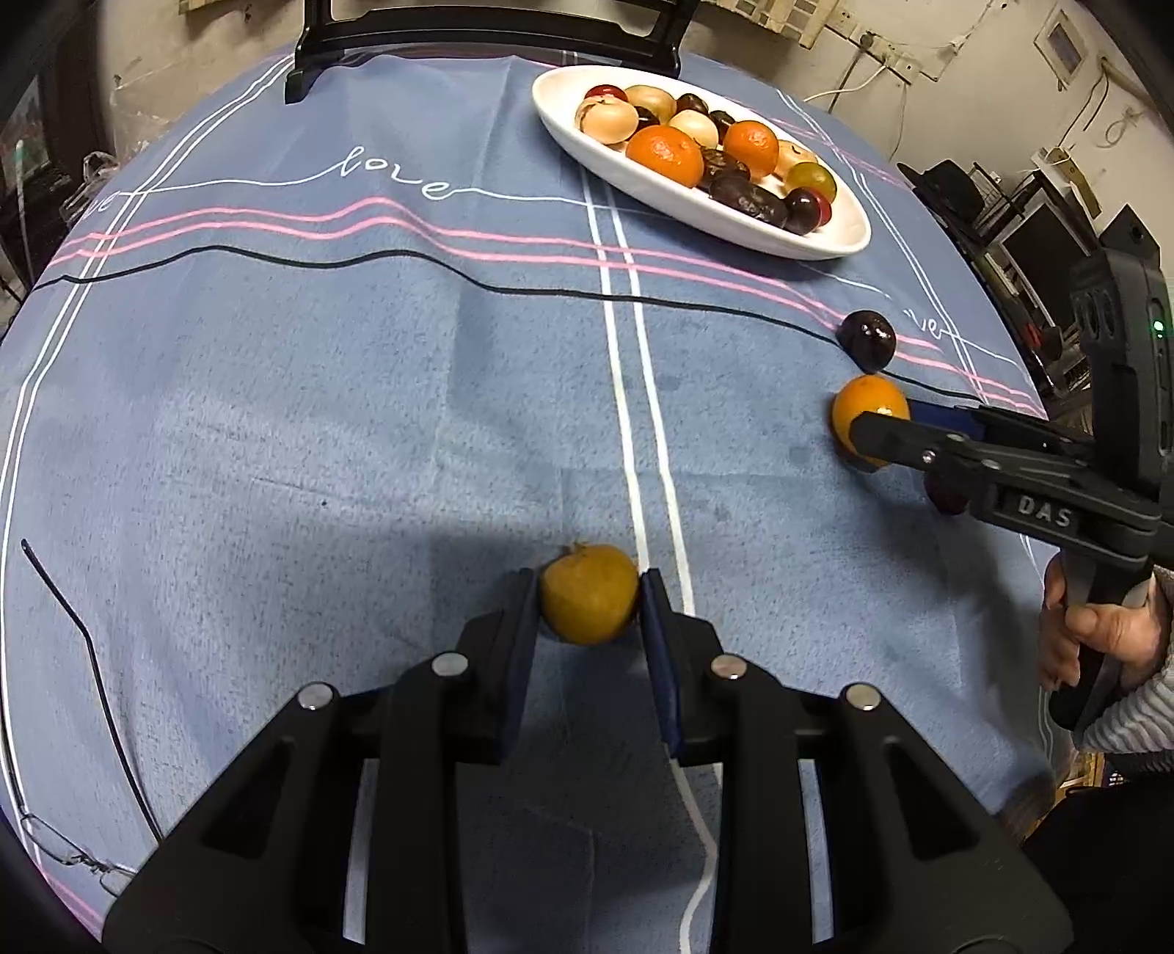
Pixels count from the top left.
Input: Straight-line distance, the white plate at <556, 91> to the yellow-green fruit at <588, 588>? [millimeters] Reply in plain English.
Output: The vector from the white plate at <556, 91> to the yellow-green fruit at <588, 588> has a length of 318 millimetres.
Input: Tell me how wide the yellow-green fruit at <588, 588> is. [millimeters] Reply in plain English.
Output: The yellow-green fruit at <588, 588> is approximately 25 millimetres in width.
